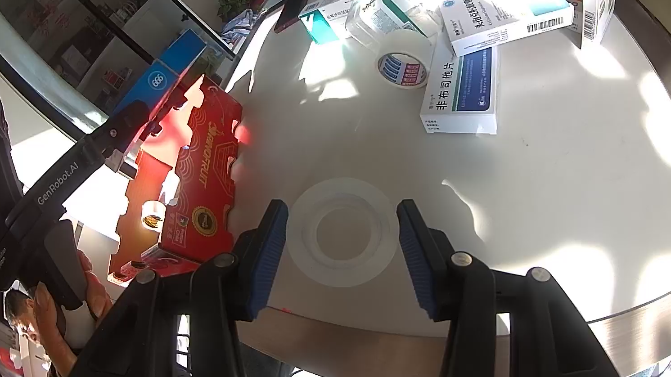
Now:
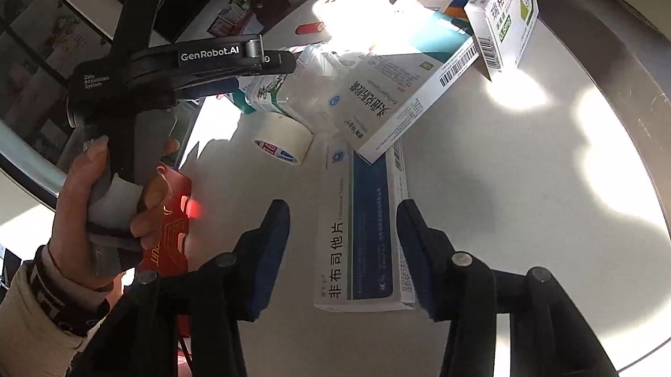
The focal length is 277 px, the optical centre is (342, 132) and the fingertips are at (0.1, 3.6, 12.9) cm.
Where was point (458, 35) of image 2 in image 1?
[563, 3]
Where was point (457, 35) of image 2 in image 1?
[562, 3]
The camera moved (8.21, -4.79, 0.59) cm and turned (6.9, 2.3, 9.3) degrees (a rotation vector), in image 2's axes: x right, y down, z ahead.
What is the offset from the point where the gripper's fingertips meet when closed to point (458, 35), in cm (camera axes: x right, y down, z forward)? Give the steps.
Same point in image 1: (563, 3)
Lens distortion: too large to triangulate
Depth by eye ≈ 16.5 cm
Right of the camera ≈ 7.8 cm
Down from the camera ≈ -6.5 cm
Offset = (right, down, depth) − fingertips = (7.8, -6.5, 16.5) − (0.1, 3.6, 12.9) = (7.7, -10.1, 3.6) cm
Between the fingers? no
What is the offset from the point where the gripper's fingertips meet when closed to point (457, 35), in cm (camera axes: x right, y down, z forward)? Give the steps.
Same point in image 1: (562, 3)
Lens distortion: too large to triangulate
Depth by eye ≈ 16.6 cm
Right of the camera ≈ 7.7 cm
Down from the camera ≈ -6.5 cm
Offset = (right, down, depth) − fingertips = (7.7, -6.5, 16.6) − (0.1, 3.6, 12.9) = (7.6, -10.1, 3.7) cm
Between the fingers? no
